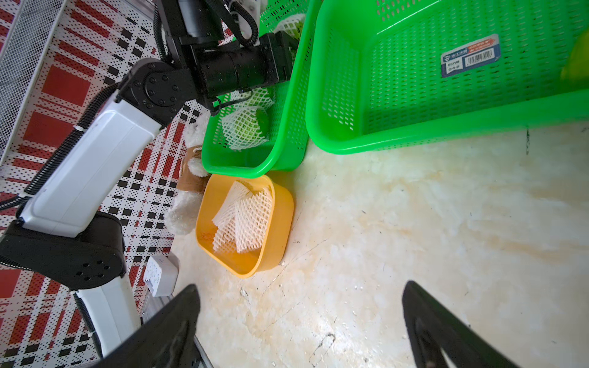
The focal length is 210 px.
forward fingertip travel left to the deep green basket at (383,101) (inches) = 10.4
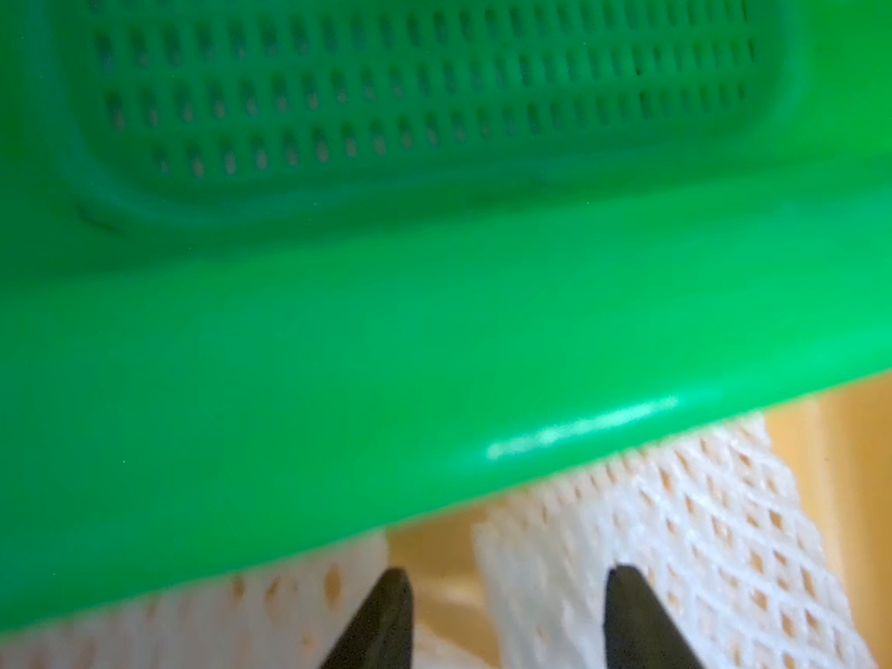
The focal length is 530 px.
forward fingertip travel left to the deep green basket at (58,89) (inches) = 2.0
